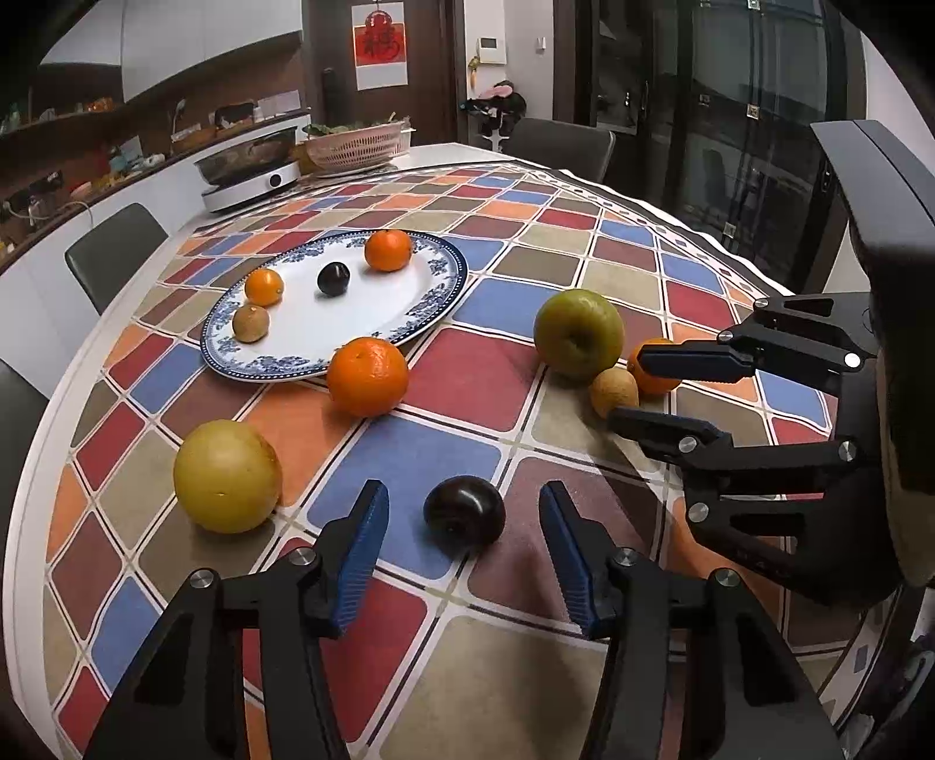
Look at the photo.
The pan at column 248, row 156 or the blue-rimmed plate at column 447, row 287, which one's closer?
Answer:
Looks like the blue-rimmed plate.
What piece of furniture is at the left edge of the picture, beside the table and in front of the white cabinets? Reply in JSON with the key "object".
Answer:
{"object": "chair"}
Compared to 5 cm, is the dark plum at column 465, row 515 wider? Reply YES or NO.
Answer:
NO.
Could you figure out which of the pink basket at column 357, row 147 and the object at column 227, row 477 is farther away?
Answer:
The pink basket is the farther one.
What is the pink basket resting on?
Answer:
the table
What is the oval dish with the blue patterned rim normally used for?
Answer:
serving food
